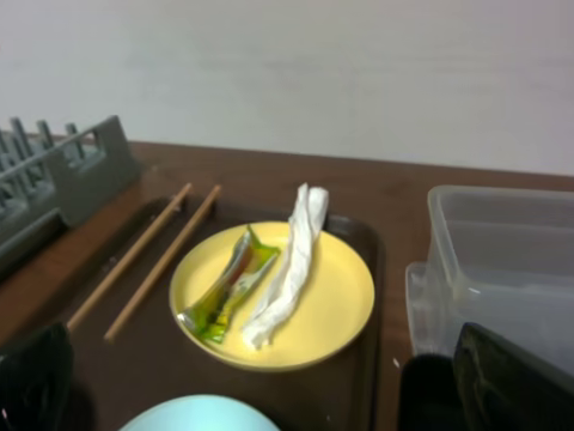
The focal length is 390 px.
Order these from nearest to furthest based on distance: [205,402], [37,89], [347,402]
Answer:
[205,402] < [347,402] < [37,89]

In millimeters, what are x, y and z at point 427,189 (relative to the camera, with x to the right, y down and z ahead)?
(189, -35, 541)

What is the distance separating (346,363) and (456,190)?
168 millimetres

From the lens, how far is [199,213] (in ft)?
1.51

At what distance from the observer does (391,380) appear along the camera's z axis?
0.990 ft

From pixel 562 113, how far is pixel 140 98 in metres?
0.62

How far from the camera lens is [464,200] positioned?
0.34 metres

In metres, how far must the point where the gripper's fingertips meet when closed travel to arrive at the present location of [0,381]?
0.05

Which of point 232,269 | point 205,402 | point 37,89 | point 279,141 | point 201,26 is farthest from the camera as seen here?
point 37,89

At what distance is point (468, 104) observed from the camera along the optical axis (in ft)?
1.79

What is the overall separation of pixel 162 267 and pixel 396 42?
0.41m

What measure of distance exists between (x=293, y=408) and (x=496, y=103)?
0.48 metres

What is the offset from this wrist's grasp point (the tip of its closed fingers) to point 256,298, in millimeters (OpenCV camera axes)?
(-22, 44, 270)

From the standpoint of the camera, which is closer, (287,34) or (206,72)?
(287,34)

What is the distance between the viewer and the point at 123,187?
0.55m

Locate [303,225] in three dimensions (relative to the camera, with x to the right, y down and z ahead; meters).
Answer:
(0.016, 0.011, 0.411)

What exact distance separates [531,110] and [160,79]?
544mm

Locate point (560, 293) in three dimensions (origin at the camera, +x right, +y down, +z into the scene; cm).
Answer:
(15.6, 4.5, 23.3)

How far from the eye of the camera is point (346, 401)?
0.936ft

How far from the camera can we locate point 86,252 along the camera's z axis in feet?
1.41

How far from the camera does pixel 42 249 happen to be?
0.43 meters

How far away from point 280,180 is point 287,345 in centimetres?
29.3

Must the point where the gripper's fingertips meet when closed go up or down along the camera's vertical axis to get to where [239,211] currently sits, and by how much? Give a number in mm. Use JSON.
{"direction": "up", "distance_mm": 40}

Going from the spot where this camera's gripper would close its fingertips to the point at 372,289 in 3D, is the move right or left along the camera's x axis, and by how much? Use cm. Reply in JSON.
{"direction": "right", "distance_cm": 8.3}

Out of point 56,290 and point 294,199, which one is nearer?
point 56,290

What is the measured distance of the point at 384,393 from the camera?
11.52 inches

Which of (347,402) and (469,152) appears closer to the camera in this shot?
(347,402)
